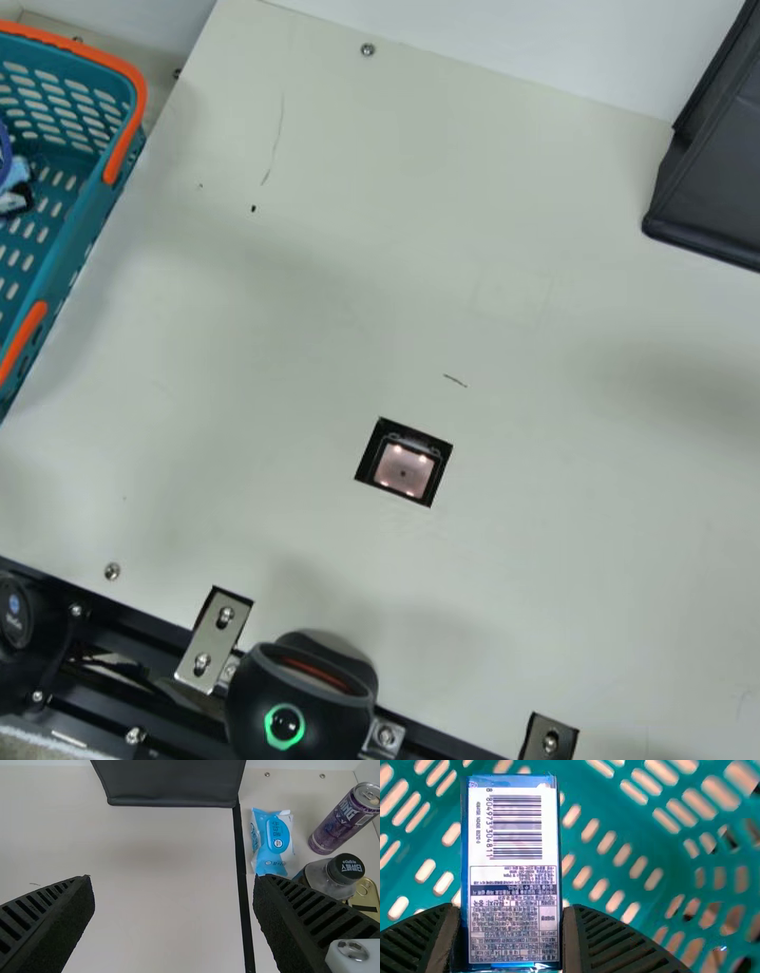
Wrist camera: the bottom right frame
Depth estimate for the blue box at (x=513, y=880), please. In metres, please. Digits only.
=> 0.117
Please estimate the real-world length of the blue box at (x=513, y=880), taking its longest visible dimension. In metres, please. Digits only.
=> 0.077
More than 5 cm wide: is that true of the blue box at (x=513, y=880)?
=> No.
